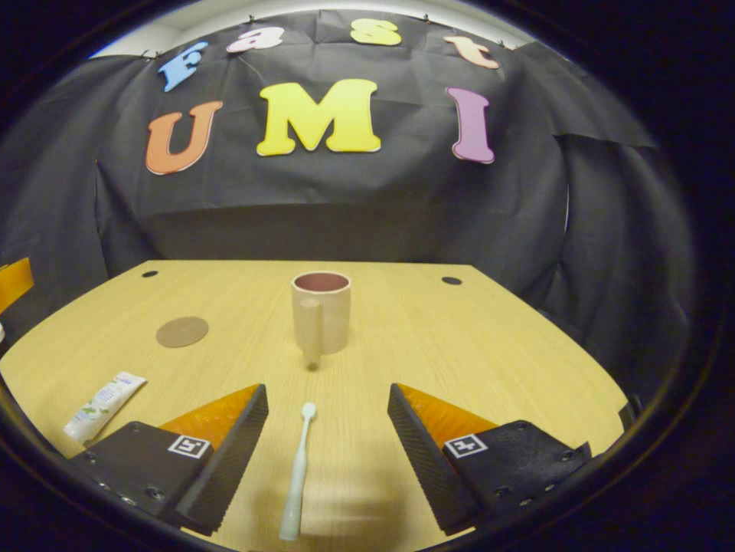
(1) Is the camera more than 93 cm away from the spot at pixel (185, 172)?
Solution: No
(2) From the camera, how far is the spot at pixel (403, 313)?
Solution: Around 42.8 cm.
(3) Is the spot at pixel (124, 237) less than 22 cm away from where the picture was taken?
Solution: No
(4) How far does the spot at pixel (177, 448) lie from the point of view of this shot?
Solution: Maybe 4.6 cm.
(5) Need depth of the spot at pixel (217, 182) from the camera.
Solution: Roughly 61.1 cm.
